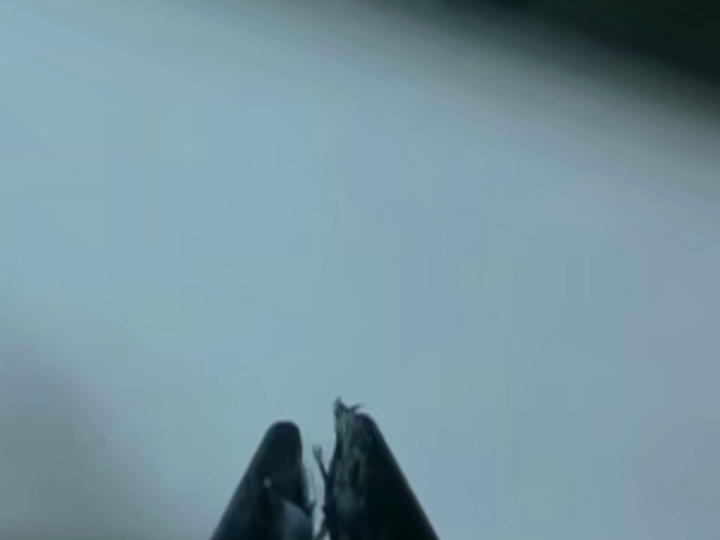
Out of point (438, 322) and point (253, 135), closest to the camera is point (253, 135).
By my estimate, point (320, 66) is 14 inches from the camera.
Point (531, 474) has a depth from the camera of 22 inches.
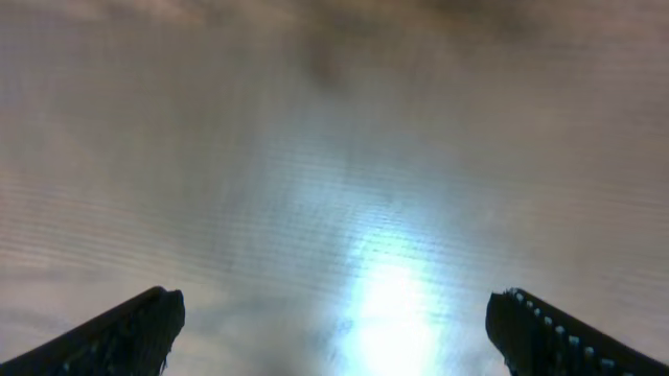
Out of point (308, 247) and point (374, 36), closest to the camera is point (374, 36).
By my estimate, point (382, 299) is 9 inches from the camera.
Point (434, 183) has a depth from the camera of 8 inches.
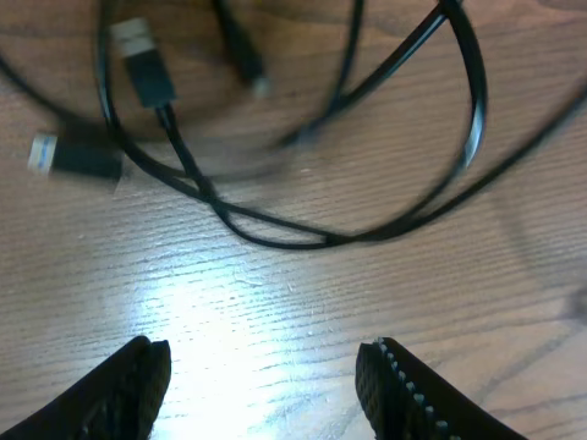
Out of point (12, 36) and point (273, 363), closest to the camera is point (12, 36).
By my estimate, point (382, 389) is 3 inches from the camera.
Point (209, 83) has a depth from the camera of 7 inches.
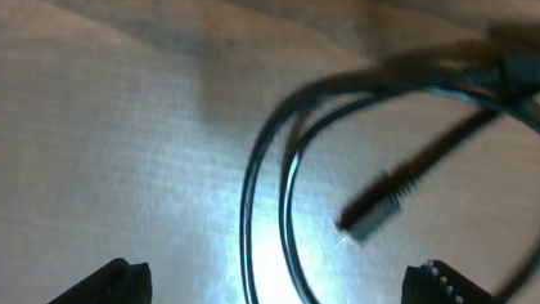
Out of point (346, 273) and point (424, 45), closest to the camera is point (424, 45).
By my estimate, point (221, 65) is 6 inches from the camera.
Point (397, 10) has a depth from the camera of 5 inches.
